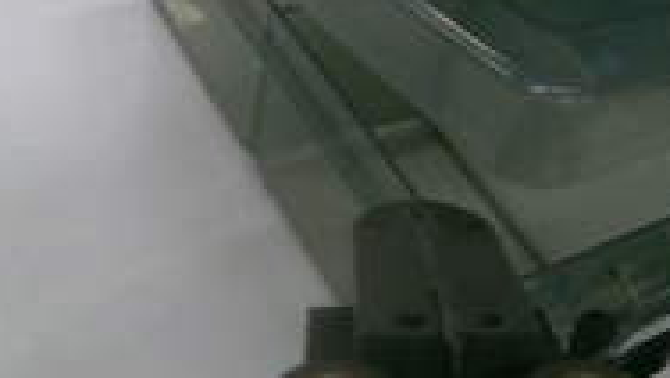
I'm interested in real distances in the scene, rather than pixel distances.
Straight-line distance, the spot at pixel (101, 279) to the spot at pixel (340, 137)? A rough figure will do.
approximately 6 centimetres
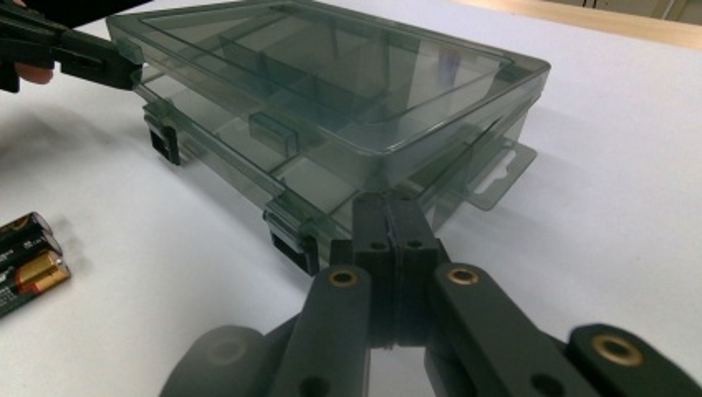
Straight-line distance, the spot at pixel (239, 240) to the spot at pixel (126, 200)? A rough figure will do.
approximately 8 centimetres
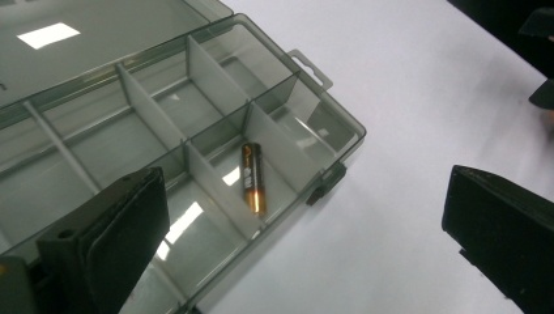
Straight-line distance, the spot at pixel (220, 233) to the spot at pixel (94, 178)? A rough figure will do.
approximately 8 centimetres
